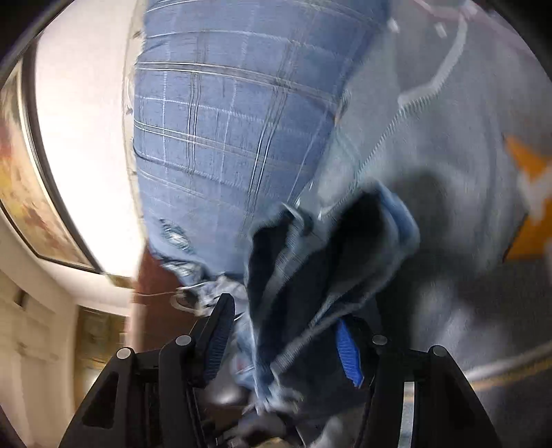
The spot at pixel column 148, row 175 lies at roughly 0.46 m from the camera.
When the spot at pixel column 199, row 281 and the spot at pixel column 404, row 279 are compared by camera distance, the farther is the spot at pixel column 199, row 281.
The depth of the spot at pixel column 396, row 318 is 0.14 m.
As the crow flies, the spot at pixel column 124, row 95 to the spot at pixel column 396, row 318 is 0.87 m.
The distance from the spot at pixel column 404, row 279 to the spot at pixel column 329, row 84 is 0.25 m.
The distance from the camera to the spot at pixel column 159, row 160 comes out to 0.41 m.
